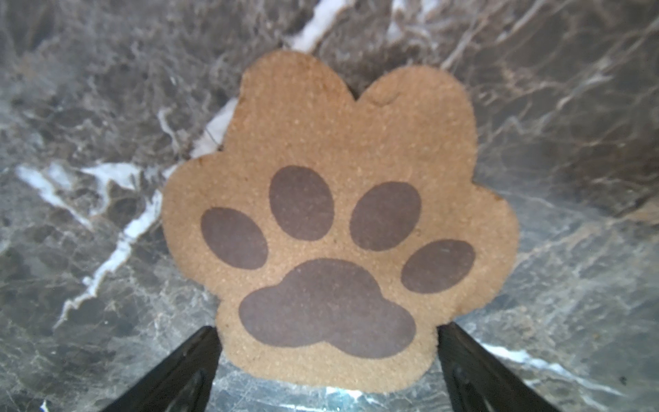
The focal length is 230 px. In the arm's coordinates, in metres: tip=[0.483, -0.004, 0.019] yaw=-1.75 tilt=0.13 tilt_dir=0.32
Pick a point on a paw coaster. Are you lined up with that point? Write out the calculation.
Paw coaster: pixel (337, 228)
Where the gripper would land: (326, 336)
Gap right in the image: about 0.005 m
Gap up in the image: about 0.047 m
Image right, in the arm's axes = (cos(yaw), sin(yaw)) = (cos(-1.75), sin(-1.75)) = (-0.178, -0.984)
Image up, in the arm's axes = (-sin(yaw), cos(yaw)) = (0.984, -0.178)
Move = gap right * image right + gap up * image up = 0.005 * (-0.178, -0.984) + 0.047 * (0.984, -0.178) = (0.045, -0.013) m
Goal = tip + move = (0.483, -0.004) + (0.045, -0.013) = (0.528, -0.017) m
Distance to move = sqrt(0.045^2 + (-0.013)^2) = 0.047 m
Lined up (within 0.02 m)? 0.047 >= 0.02, so no
